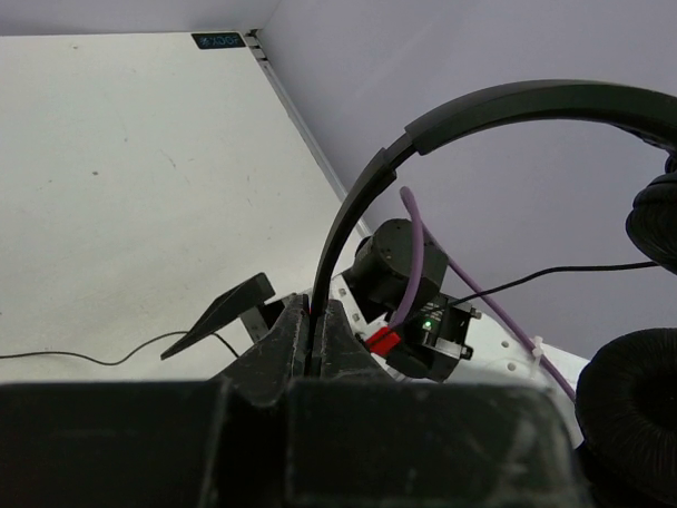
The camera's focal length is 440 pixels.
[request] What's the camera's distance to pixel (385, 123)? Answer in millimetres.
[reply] 810 millimetres
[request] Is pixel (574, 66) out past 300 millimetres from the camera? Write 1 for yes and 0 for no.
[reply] 1
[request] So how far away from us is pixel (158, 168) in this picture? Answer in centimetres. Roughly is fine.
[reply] 65 centimetres
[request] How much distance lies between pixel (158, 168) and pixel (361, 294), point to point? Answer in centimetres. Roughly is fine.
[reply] 43 centimetres
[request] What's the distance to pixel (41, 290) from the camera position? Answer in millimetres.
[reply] 504 millimetres
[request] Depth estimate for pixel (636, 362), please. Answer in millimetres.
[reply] 165 millimetres
